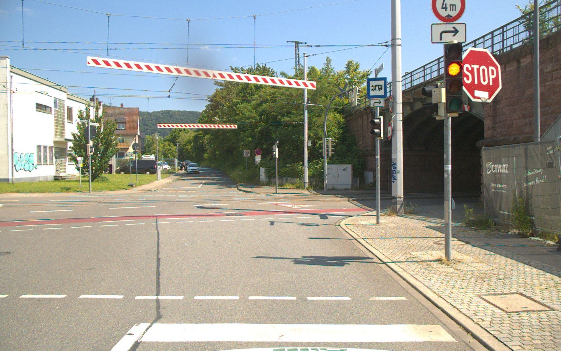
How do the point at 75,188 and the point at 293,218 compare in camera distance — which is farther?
the point at 75,188

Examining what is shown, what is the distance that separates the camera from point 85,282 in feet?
21.4

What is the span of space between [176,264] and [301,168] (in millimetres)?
28477

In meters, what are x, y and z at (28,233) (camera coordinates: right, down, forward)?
(-6.22, 1.41, 11.42)

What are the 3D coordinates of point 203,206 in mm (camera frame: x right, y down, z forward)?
(-3354, 1320, 19384)

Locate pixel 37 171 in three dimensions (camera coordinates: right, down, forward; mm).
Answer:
(-20282, -110, 38643)

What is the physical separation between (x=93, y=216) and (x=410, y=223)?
999cm

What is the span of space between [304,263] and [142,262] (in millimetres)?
2722

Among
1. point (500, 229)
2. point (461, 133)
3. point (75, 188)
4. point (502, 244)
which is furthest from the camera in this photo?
point (461, 133)

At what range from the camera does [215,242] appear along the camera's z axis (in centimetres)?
1036

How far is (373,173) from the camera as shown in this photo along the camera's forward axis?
34231 millimetres

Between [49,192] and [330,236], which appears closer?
[330,236]

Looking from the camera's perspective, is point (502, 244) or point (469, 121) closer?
point (502, 244)

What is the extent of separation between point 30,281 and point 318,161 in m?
31.2

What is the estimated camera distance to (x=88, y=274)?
6.99 metres

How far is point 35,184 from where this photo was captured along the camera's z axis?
33.2m

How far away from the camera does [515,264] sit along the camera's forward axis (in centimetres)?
749

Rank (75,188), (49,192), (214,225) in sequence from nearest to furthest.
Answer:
(214,225), (49,192), (75,188)

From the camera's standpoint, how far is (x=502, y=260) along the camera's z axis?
782 cm

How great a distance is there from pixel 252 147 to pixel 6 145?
62.6 ft

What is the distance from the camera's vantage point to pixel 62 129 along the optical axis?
43.6 m

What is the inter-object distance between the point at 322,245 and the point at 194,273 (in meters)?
3.69

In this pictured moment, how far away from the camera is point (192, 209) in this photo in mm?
18299
